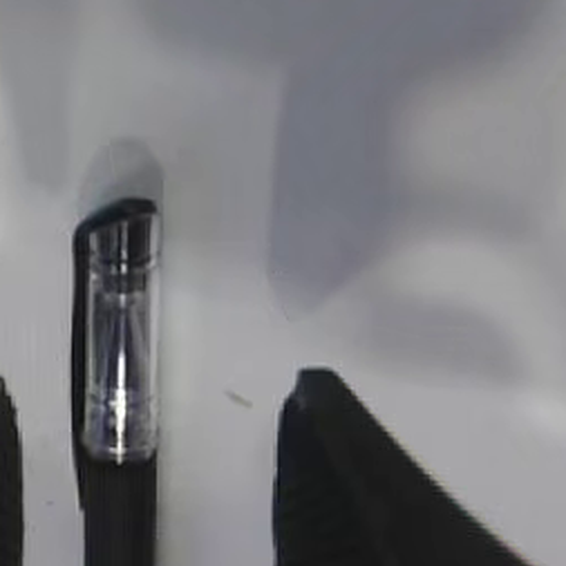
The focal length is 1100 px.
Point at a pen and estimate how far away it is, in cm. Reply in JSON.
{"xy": [117, 240], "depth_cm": 14.2}
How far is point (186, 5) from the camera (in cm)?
13.6
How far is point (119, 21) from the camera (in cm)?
14.1
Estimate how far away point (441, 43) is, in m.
0.123
